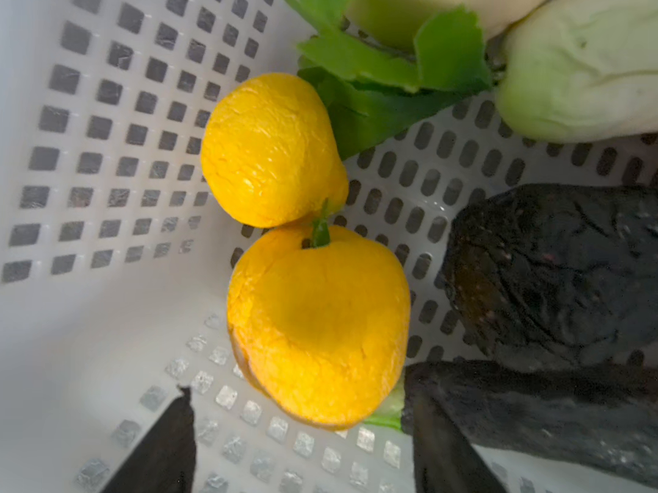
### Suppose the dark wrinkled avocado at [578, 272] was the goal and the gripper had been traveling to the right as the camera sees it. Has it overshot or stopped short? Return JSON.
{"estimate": "stopped short"}

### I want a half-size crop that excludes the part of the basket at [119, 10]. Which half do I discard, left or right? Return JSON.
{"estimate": "left"}

